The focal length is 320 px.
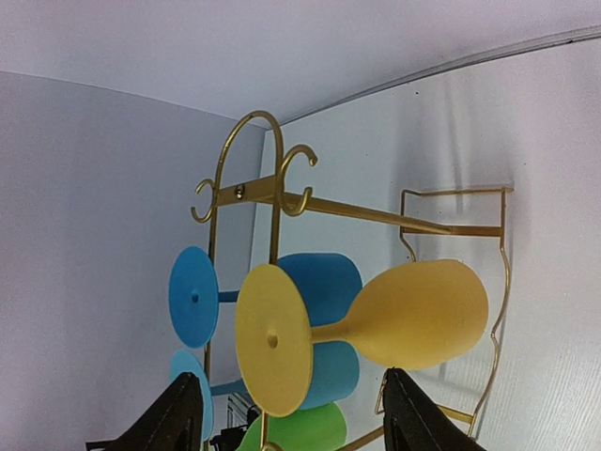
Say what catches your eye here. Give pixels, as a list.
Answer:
- yellow wine glass (414,315)
- wine glass rack (376,214)

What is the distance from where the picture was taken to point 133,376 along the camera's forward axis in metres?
0.680

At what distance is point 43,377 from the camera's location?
54.5 cm

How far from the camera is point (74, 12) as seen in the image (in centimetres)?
34.5

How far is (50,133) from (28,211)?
0.181 metres

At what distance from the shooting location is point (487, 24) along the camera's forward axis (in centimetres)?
32.8

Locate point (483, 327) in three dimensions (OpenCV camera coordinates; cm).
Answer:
(14.1, 7.6, 20.6)

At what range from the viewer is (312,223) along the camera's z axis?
2.186ft

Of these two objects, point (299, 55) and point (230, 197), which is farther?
point (299, 55)

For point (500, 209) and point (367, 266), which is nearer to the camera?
point (500, 209)

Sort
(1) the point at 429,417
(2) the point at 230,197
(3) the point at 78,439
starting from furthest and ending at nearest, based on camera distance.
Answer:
(3) the point at 78,439
(2) the point at 230,197
(1) the point at 429,417

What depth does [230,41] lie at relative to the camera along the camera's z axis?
0.468 m

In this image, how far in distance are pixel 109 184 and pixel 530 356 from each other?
834mm

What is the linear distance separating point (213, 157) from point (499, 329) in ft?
2.401

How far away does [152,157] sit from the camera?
2.346 feet

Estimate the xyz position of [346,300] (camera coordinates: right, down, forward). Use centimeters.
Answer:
(4.9, 7.0, 29.9)

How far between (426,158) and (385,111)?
0.129 meters

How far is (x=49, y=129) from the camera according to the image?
562mm
